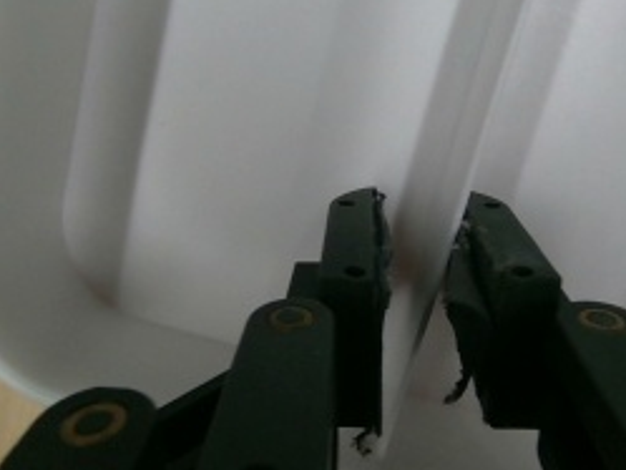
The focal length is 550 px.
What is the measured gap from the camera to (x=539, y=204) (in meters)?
0.17

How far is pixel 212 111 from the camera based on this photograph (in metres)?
0.18

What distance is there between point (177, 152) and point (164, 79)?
24mm

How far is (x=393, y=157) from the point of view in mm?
172

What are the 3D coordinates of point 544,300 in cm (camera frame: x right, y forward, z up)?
(3.4, 7.8, -1.0)

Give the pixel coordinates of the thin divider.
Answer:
(466, 144)

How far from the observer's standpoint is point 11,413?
10.05 inches

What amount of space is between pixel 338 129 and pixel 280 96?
22mm

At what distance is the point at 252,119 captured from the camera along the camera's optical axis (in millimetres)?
180

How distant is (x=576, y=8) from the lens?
159 millimetres

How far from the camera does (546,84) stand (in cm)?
16.6

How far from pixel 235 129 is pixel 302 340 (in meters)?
0.12

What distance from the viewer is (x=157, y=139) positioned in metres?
0.19

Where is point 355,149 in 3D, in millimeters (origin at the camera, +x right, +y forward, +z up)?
(14, 175, 28)

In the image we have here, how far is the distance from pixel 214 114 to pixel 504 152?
0.10 m
